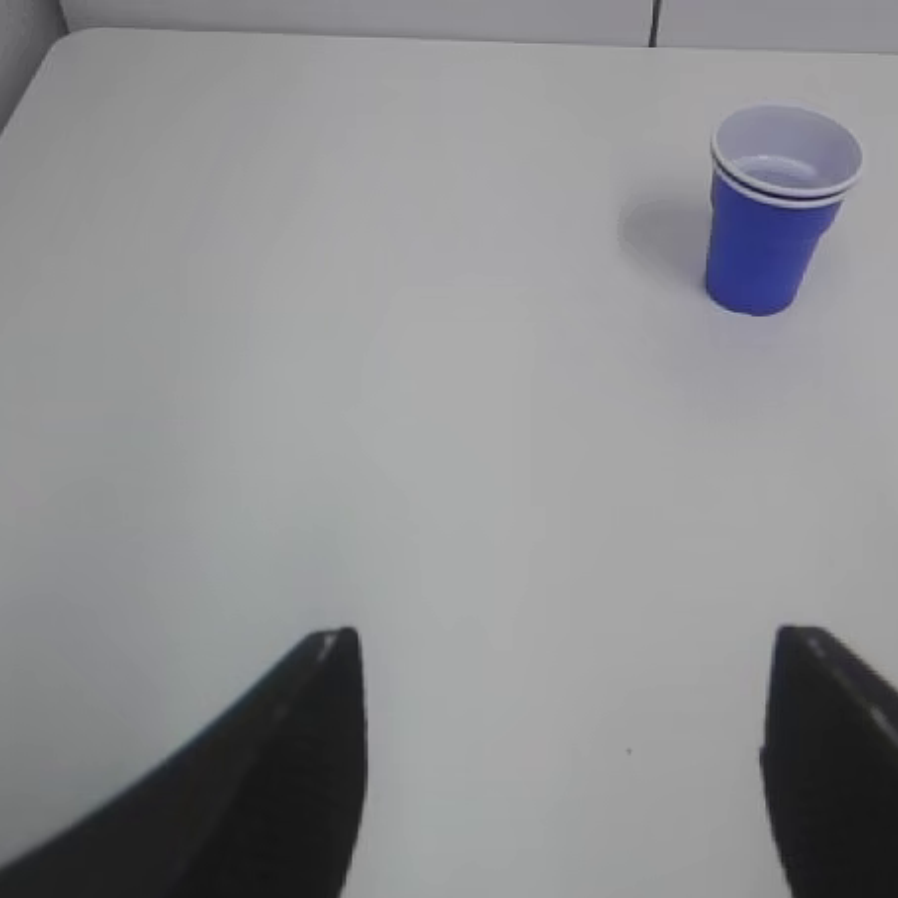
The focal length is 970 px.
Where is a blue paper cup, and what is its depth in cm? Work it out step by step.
Pixel: (780, 206)
Edges: (779, 310), (788, 105)
Size in the image = √((788 − 779)² + (310 − 105)²) = 205 px
Physical size ≈ 10.1 cm
Depth = focal length × physical size ÷ size in the image = 970 × 10.1 ÷ 205 = 47.8 cm
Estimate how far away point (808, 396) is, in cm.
48.1
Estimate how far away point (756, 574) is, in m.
0.415
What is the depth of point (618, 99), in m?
0.639
